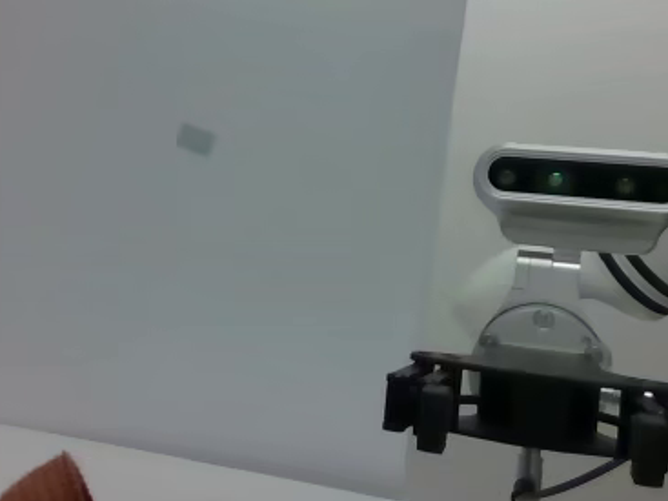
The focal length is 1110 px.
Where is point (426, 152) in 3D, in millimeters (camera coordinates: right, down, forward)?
(74, -80, 903)

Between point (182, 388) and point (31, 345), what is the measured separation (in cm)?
14.0

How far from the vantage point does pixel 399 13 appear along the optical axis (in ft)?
2.94

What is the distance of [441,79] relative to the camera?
0.90 metres

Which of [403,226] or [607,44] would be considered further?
[607,44]

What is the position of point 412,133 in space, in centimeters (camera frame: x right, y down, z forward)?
(6.3, -9.4, 90.4)

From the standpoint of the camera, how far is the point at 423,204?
0.91m

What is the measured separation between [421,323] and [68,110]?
1.145 feet

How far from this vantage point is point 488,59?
78.65 inches

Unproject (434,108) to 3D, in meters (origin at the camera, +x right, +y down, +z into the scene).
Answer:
(0.080, -0.114, 0.900)

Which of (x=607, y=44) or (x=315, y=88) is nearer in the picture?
(x=315, y=88)

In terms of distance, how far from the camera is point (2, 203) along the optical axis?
37.24 inches

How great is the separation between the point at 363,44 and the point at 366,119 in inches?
2.39

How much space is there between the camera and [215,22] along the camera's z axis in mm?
915

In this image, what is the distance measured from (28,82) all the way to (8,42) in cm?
4.0

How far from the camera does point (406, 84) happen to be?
0.90 metres

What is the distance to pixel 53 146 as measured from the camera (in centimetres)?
93.8

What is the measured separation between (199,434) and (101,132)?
0.890 feet

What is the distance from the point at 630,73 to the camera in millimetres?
1967

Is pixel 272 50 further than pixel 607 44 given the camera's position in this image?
No

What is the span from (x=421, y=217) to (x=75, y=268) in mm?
298
